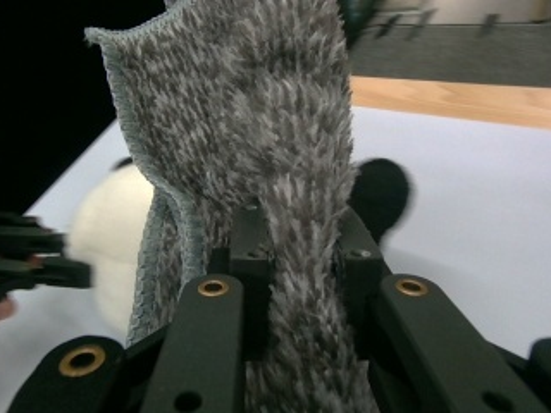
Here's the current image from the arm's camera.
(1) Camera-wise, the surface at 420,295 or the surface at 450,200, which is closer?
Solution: The surface at 420,295
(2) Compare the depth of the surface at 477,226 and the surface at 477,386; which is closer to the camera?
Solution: The surface at 477,386
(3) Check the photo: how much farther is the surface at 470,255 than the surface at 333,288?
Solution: 0.194m
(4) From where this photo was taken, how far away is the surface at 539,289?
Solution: 0.247m
